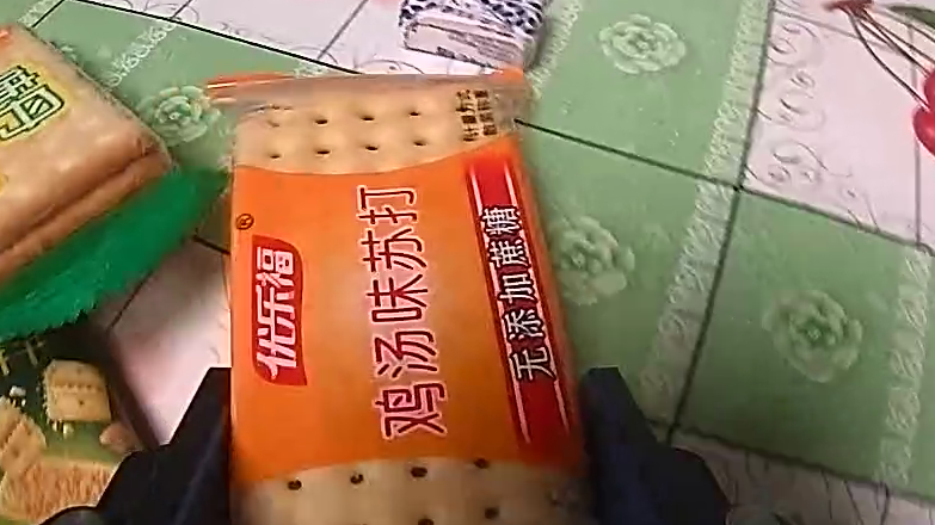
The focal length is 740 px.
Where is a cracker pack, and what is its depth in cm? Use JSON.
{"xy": [405, 431], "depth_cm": 10.6}
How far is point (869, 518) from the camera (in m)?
0.105
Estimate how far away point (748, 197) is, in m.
0.150
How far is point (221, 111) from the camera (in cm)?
17.4
